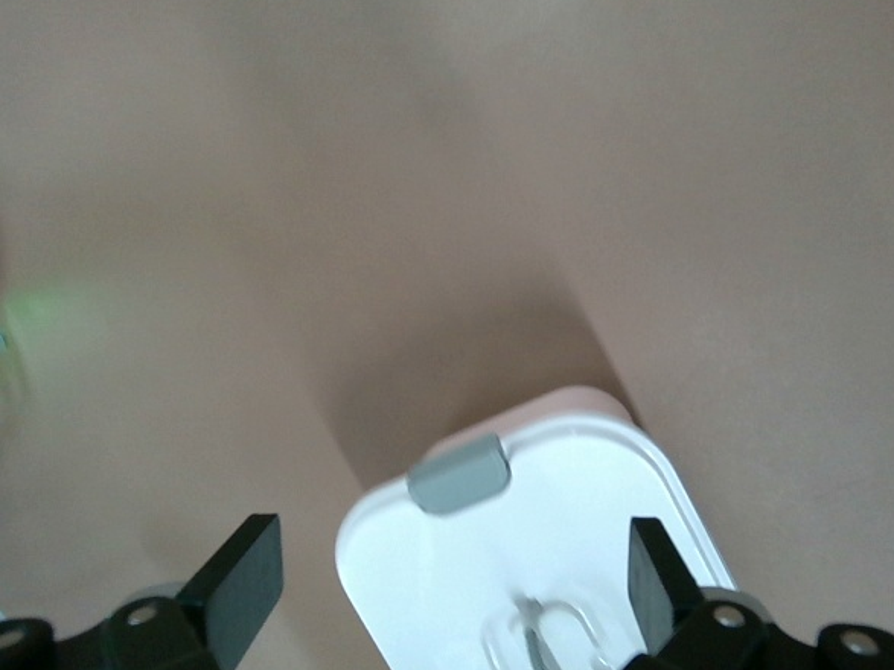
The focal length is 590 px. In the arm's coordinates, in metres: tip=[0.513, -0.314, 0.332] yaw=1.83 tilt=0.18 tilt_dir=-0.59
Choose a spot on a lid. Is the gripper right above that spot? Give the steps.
Lid: pixel (495, 585)
Spot straight below the gripper: (535, 315)
Offset right in the image ≈ -0.015 m
Offset up in the image ≈ -0.148 m
Image right, in the arm's axes = (cos(yaw), sin(yaw)) = (cos(1.83), sin(1.83)) = (-0.256, 0.967)
Image up, in the arm's axes = (-sin(yaw), cos(yaw)) = (-0.967, -0.256)
Move = offset right × image right + offset up × image up = -0.015 × (-0.256, 0.967) + (-0.148) × (-0.967, -0.256) = (0.147, 0.023) m
Goal = tip + move = (0.513, -0.314) + (0.147, 0.023) = (0.660, -0.291) m
Distance to move = √(0.147² + 0.023²) = 0.149 m
Lined up (within 0.02 m)? 0.149 ≥ 0.02, so no
